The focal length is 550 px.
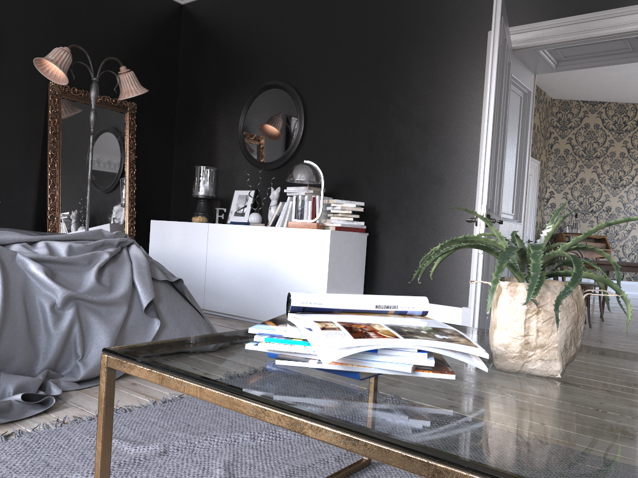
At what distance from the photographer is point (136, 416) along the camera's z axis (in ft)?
7.75

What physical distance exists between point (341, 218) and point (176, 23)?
3.63 metres

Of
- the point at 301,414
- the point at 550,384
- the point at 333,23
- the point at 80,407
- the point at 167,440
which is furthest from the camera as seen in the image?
the point at 333,23

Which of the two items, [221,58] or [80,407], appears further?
[221,58]

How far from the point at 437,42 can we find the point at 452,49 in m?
0.16

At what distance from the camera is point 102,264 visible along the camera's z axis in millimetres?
3094

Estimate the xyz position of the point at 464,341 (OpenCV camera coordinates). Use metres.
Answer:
(0.27, 0.17, 1.04)

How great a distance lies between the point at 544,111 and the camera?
10.8 meters

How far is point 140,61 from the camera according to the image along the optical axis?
6293 mm

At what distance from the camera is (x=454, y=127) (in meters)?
4.53

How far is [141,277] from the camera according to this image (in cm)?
322

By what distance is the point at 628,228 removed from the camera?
1113 cm

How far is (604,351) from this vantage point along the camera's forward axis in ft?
4.89

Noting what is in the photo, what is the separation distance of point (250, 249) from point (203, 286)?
0.73m

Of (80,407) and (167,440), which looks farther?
(80,407)

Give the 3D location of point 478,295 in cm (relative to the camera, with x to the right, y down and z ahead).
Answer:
(96, 27, 333)

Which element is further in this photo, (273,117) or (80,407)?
(273,117)

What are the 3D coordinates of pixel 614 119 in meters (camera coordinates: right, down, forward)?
(5.93, -2.63, 11.10)

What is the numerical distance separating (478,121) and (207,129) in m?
3.26

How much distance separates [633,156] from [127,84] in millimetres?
9984

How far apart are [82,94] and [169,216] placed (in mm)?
1701

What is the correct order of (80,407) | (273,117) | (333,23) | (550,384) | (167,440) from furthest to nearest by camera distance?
(273,117)
(333,23)
(80,407)
(167,440)
(550,384)

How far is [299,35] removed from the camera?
5563mm
